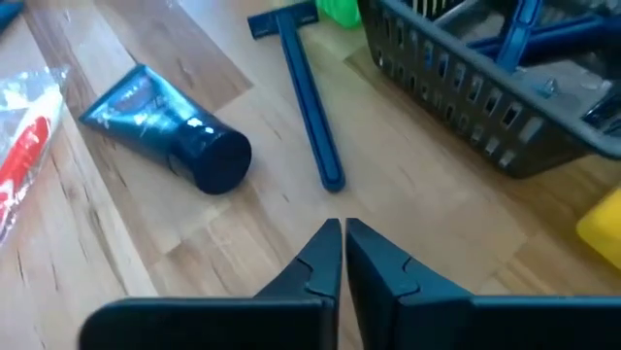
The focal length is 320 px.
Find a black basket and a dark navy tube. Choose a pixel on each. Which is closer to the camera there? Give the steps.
Black basket: at (531, 134), depth ≈ 9.3 cm
Dark navy tube: at (143, 113), depth ≈ 14.0 cm
Compare the depths: 9.3 < 14.0
Answer: black basket
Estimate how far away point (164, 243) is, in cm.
13.3
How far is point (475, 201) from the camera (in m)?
0.125
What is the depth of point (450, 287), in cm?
6.1
